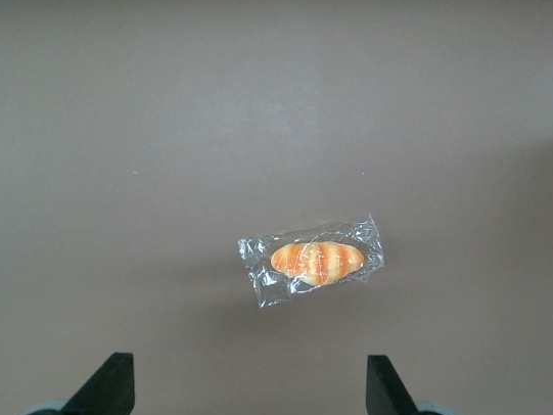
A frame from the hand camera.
Relative to the camera, the point at (269, 381) sits at a depth of 23.9 inches.
Of the point at (125, 414) and the point at (475, 192), the shallower in depth is the point at (125, 414).
The range from the camera to the point at (173, 112) is 22.7 inches.
The point at (78, 190) lies at roughly 23.1 inches from the camera.
